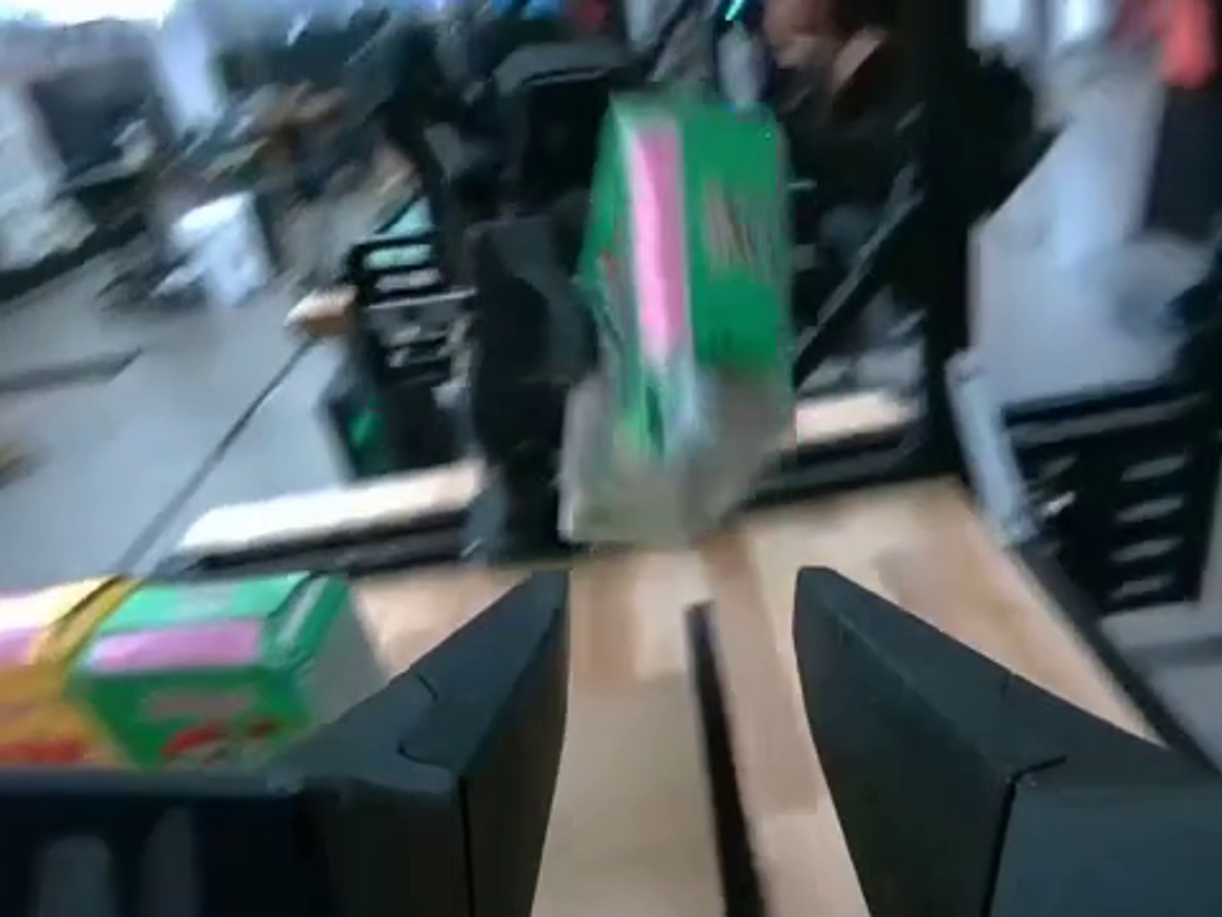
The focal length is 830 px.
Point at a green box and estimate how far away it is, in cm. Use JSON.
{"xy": [225, 663], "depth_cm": 22.4}
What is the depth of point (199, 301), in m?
5.345
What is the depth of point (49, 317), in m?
5.361
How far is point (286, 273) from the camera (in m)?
5.507
